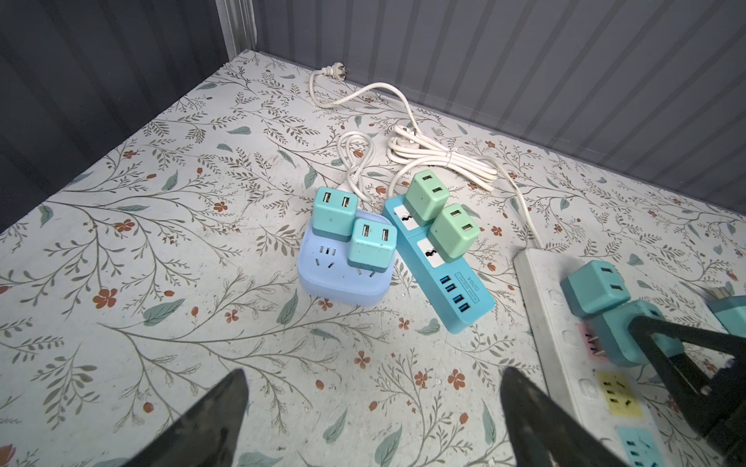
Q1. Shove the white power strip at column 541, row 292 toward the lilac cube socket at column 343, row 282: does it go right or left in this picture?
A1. left

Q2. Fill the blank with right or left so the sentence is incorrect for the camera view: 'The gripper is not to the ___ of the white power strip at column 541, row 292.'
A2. left

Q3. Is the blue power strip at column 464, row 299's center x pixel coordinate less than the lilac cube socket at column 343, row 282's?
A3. no

